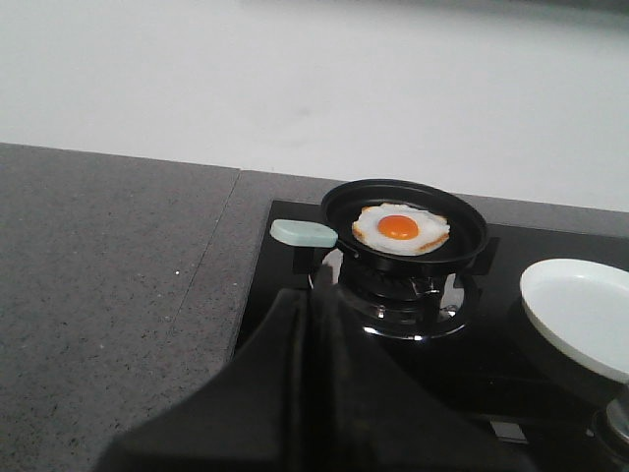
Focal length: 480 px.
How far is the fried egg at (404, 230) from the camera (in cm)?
48.0
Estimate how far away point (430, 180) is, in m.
0.756
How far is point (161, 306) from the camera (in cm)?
46.2
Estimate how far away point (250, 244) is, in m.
0.572
